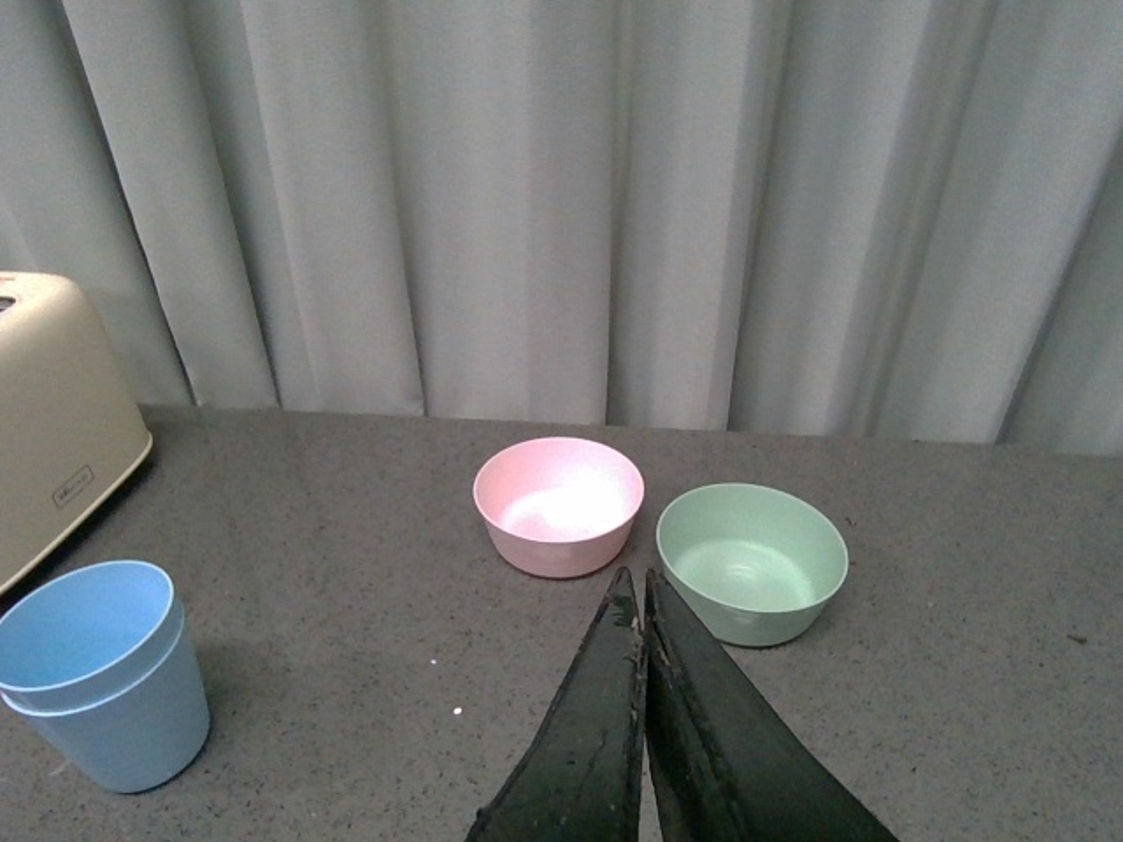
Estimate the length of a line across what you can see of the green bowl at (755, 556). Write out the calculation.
Physical span ~ 11.9 cm
Opposite edges: (697, 488), (810, 625)
Span in pixels = sqrt((810 - 697)**2 + (625 - 488)**2) = 178 px
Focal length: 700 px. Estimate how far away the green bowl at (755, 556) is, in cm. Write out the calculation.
Depth = focal length * physical span / span in pixels = 700 * 11.9 / 178 = 46.8 cm
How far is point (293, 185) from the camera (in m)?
0.529
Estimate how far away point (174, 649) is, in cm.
32.2
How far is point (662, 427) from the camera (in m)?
0.664
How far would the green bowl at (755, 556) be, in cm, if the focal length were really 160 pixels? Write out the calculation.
Depth = focal length * physical span / span in pixels = 160 * 11.9 / 178 = 10.7 cm
